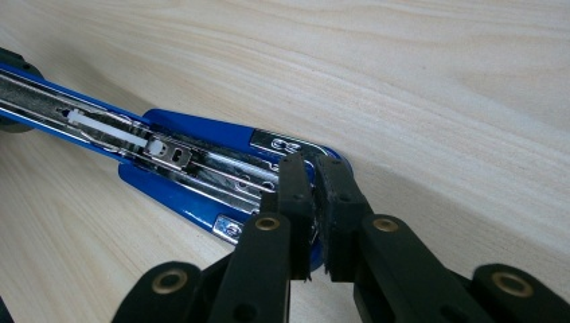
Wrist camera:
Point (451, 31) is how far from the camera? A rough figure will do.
I'd estimate 5 inches.

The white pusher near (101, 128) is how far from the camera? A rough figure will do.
I'd estimate 6 inches.

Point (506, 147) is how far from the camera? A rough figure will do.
I'd estimate 5 inches.

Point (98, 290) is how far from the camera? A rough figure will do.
I'd estimate 7 inches.

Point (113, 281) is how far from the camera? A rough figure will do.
I'd estimate 7 inches.

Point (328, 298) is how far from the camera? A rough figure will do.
I'd estimate 5 inches.

